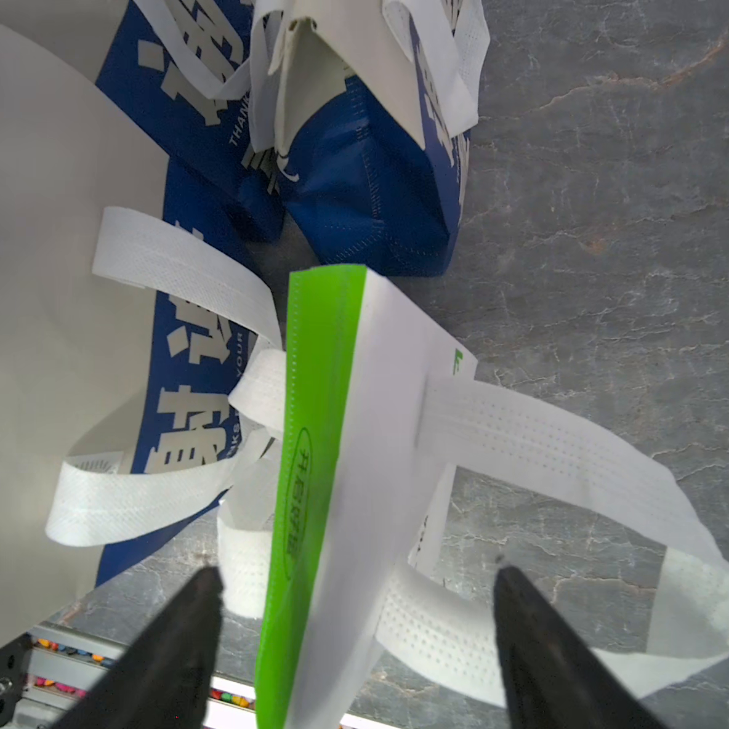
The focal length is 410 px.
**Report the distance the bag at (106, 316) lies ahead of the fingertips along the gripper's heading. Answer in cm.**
9.8 cm

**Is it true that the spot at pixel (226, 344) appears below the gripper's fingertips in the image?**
no

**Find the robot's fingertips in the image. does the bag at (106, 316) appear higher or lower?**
higher

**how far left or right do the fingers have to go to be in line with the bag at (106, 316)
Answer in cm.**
10.4 cm to the left

